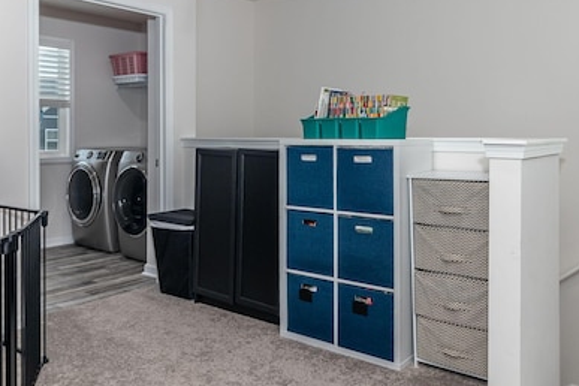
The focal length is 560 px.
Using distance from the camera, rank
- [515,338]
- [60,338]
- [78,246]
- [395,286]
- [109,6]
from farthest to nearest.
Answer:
1. [78,246]
2. [109,6]
3. [60,338]
4. [395,286]
5. [515,338]

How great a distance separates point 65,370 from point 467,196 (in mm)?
2097

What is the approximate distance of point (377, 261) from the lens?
9.03 feet

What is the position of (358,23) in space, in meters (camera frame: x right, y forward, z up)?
(0.58, 4.54, 1.42)

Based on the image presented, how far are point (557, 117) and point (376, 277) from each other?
1.77 metres

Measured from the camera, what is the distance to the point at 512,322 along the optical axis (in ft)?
7.49

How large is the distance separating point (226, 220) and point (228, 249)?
18cm

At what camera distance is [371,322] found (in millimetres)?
2800

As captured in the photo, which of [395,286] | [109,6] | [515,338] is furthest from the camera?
[109,6]

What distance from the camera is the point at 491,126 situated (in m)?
3.83

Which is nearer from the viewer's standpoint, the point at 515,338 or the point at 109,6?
the point at 515,338

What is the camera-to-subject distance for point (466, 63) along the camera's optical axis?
3.92 meters

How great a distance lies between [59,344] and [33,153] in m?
1.18

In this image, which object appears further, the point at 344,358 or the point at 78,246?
the point at 78,246

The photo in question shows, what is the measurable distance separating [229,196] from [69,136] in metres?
3.01

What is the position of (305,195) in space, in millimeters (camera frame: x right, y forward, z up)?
(93, 3020, -9)

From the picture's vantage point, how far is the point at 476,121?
3906 millimetres

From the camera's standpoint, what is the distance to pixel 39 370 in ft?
9.23

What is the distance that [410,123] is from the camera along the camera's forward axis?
14.1 feet

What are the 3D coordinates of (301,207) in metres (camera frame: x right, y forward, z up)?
(0.07, 3.05, -0.07)

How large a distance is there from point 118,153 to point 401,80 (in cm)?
269

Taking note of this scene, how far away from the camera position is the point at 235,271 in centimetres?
360

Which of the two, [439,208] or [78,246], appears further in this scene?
[78,246]
